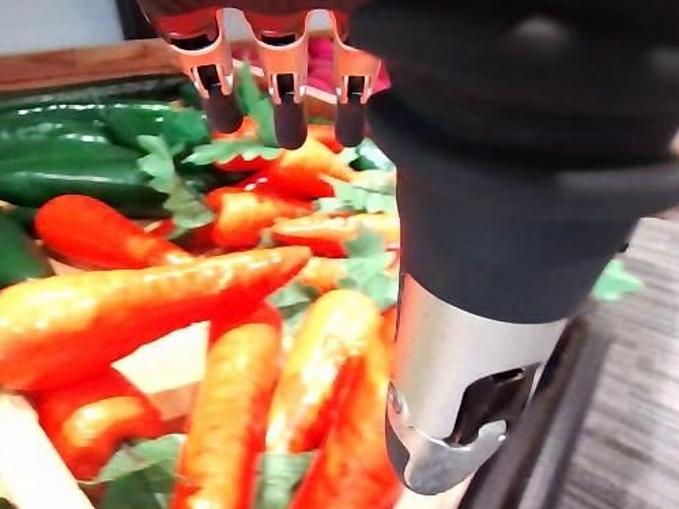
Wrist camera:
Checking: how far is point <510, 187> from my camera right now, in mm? 55 mm
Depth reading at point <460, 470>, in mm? 94 mm
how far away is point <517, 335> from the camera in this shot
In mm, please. 75 mm
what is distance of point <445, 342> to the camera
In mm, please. 78 mm
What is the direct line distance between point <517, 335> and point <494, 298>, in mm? 10 mm
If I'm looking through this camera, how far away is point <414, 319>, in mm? 81 mm
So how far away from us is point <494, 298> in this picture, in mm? 70 mm
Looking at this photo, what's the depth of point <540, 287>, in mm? 68 mm
